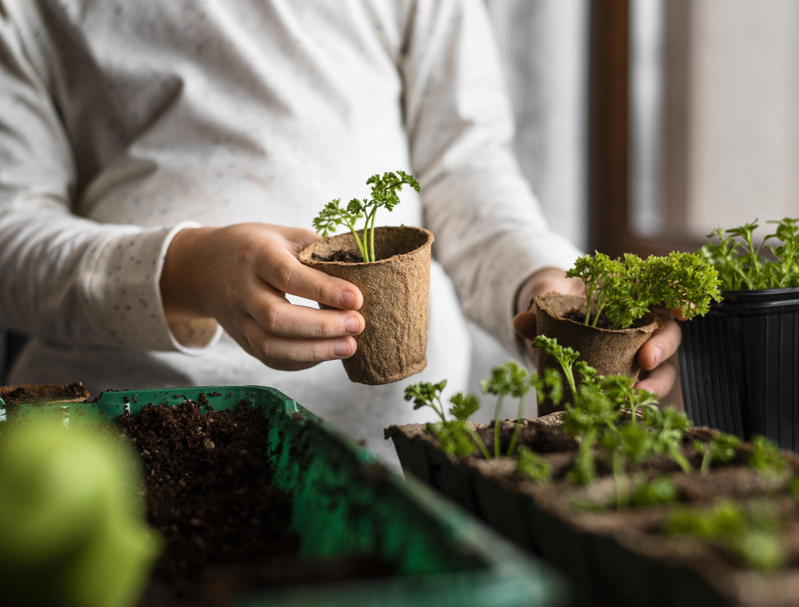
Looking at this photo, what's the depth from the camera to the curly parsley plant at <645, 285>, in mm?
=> That's 429 mm.
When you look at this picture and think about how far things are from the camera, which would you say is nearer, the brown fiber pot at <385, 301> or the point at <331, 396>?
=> The brown fiber pot at <385, 301> is closer.
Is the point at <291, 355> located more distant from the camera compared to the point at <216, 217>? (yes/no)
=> No
